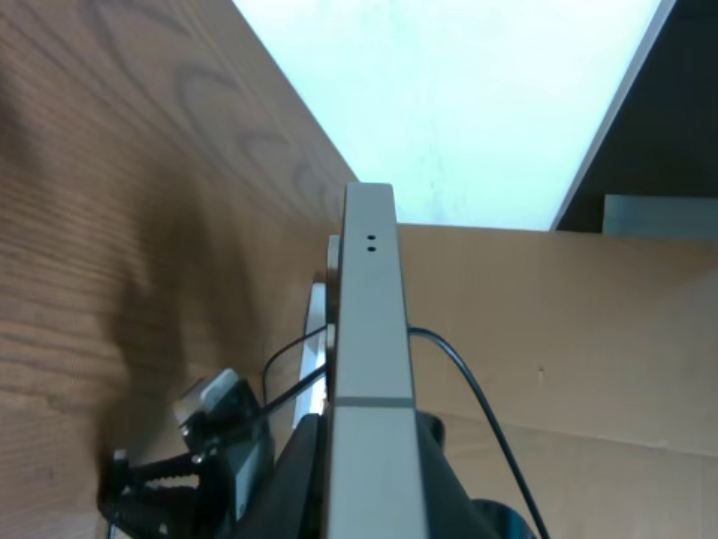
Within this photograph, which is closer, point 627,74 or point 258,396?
point 627,74

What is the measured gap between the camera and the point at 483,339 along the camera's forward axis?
102.5 centimetres

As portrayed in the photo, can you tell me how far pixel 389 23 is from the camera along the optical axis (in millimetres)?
444

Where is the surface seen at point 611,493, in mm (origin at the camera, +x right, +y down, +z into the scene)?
(477, 423, 909)

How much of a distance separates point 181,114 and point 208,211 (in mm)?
86

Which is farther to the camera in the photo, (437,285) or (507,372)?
(437,285)

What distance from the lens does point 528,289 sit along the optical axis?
101.8 cm

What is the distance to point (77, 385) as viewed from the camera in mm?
304

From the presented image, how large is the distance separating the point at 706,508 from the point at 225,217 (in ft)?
3.212

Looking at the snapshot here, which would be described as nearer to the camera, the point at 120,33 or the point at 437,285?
the point at 120,33

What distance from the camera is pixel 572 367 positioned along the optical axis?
0.967 meters

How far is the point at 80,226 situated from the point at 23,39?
0.104 m

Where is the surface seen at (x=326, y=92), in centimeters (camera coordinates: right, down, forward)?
(-3.9, -21.3, 58.4)

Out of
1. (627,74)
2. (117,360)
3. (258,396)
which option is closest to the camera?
(117,360)

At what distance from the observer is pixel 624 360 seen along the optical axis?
94.1 cm

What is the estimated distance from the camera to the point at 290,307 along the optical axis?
632 mm

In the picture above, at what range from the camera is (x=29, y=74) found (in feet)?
0.836

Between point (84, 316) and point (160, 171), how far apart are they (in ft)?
0.394

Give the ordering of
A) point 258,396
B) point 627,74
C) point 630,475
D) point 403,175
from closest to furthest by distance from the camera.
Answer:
point 627,74 < point 258,396 < point 403,175 < point 630,475

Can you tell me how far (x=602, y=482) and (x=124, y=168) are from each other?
3.212 feet

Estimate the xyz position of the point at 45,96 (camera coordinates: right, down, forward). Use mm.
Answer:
(-172, -95, 265)

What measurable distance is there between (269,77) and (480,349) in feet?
2.365

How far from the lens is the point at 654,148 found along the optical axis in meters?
0.842
